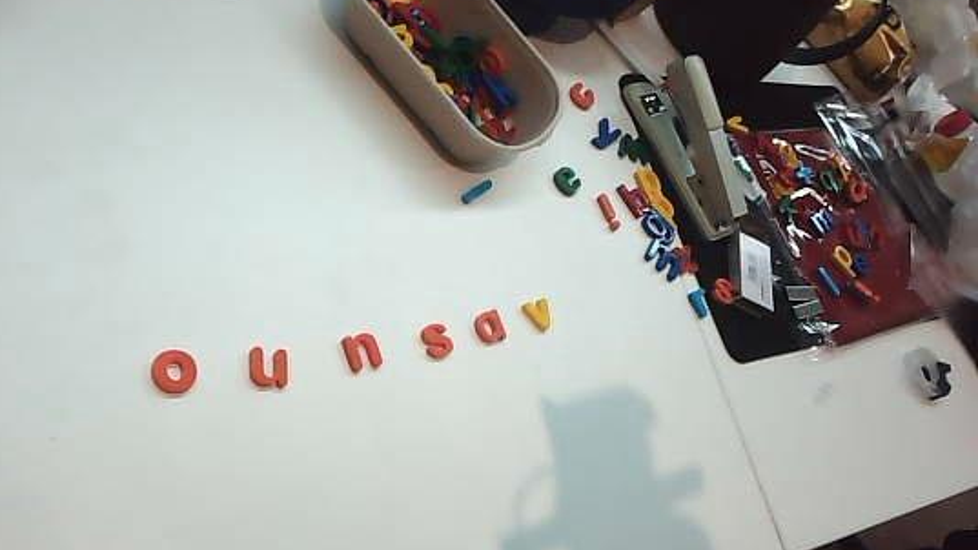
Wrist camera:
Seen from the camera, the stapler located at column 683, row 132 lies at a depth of 29.7 inches.
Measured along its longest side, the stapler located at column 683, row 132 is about 5.3 inches.
